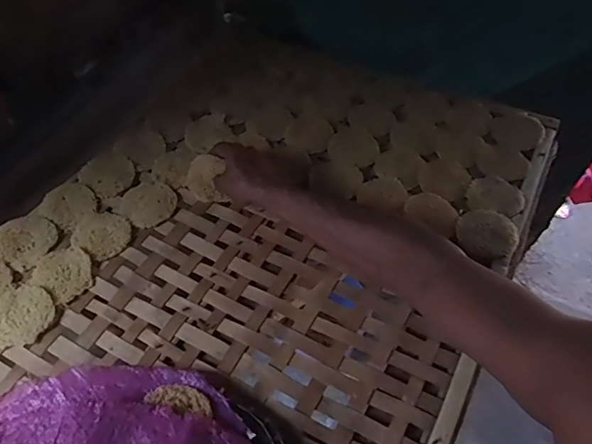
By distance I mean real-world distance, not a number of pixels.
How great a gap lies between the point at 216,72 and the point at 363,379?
58.0 centimetres

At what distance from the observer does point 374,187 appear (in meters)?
0.688

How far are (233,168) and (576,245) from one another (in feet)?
4.802

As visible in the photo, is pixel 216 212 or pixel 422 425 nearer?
pixel 422 425

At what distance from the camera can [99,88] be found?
1.004 m

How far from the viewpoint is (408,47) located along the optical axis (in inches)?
32.55

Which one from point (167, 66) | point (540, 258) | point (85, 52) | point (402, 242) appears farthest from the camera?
point (540, 258)

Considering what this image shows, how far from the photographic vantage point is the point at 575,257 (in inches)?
63.05

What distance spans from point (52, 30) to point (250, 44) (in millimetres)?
385

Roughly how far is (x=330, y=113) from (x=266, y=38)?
236 mm

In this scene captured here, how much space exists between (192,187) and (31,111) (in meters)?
0.422

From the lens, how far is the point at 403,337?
55.3 centimetres

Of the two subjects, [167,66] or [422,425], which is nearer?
[422,425]

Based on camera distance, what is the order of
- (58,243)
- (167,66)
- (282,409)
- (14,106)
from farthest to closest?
1. (167,66)
2. (14,106)
3. (58,243)
4. (282,409)

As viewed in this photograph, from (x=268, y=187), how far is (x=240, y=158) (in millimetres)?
77

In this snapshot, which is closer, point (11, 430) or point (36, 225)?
point (11, 430)

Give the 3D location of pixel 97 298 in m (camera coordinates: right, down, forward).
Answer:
(-0.251, 0.097, 0.591)

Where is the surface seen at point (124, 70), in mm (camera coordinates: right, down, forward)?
(-388, -343, 1062)

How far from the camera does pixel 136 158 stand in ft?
2.369

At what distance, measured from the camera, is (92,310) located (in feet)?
1.910

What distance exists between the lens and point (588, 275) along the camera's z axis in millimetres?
1554

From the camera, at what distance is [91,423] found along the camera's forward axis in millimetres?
465

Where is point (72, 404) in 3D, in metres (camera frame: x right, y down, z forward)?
(-0.229, 0.188, 0.481)
